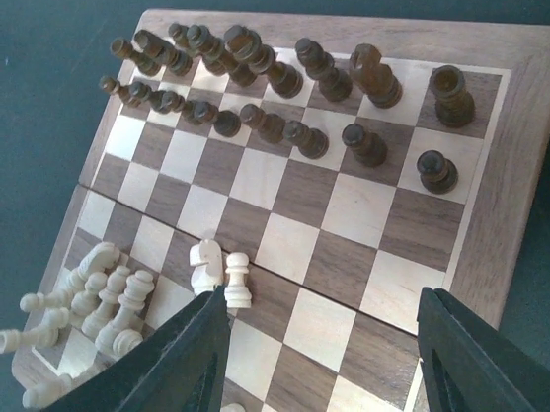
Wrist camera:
Input: How far is the square tan-and-brown chessboard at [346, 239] in front of your fingers, counting only the gripper's forward direction? Round it.
Output: 8 centimetres
Input: Along the approach direction, how far must the gripper still advance to reach the pale cream turned chessman at [104, 254]? Round it.
Output: 12 centimetres
Input: Is the square tan-and-brown chessboard on the gripper's right or left side?
Output: Right
Input: how far left-right is the pale cream turned chessman at [104, 254] relative to the hand
Round it.
Output: Left: 13 centimetres
